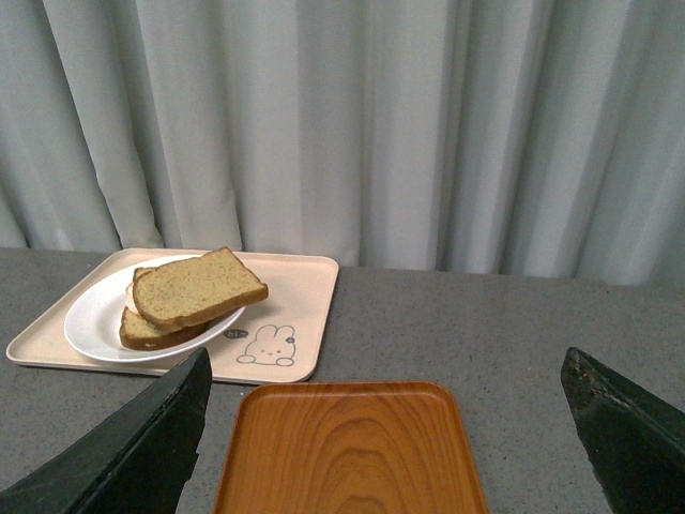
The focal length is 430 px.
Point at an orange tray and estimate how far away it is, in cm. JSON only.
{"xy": [346, 447], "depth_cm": 40.6}
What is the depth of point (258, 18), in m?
0.52
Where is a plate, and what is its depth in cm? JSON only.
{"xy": [93, 316], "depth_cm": 57.9}
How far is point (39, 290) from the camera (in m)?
0.65
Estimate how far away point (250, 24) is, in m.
0.53
